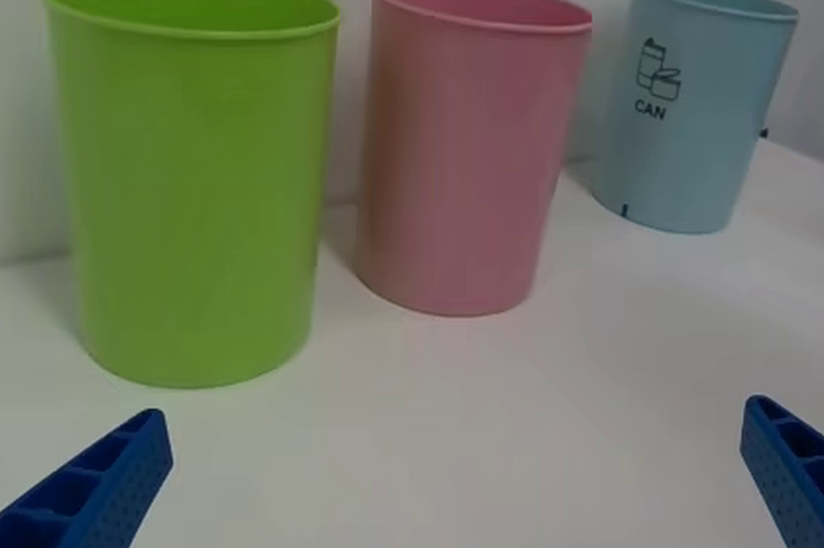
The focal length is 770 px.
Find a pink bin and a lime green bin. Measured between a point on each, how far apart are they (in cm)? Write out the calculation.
Pink bin: at (461, 158), depth ~ 48.2 cm
Lime green bin: at (187, 187), depth ~ 39.1 cm
Offset in the image plane ~ 14.0 cm
Depth offset = 48.2 - 39.1 = 9.1 cm
Total distance = sqrt(offset in the image plane**2 + depth offset**2) = sqrt(14.0**2 + 9.1**2) = 16.7 cm
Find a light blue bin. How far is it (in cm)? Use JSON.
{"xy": [683, 109], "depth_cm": 65.1}
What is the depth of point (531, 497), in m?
0.401
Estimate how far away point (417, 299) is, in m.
0.538
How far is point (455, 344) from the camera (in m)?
0.514
